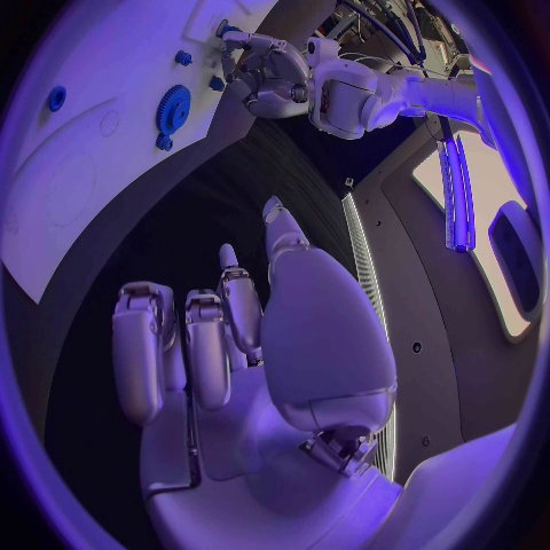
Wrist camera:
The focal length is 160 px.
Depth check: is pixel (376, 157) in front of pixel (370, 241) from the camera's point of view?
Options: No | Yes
No
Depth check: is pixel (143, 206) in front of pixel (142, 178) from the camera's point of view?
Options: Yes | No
No
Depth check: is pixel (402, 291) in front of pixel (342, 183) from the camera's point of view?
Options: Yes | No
Yes
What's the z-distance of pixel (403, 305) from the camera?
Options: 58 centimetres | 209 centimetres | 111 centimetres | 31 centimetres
111 centimetres
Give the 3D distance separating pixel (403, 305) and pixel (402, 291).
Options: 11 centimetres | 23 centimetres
11 centimetres
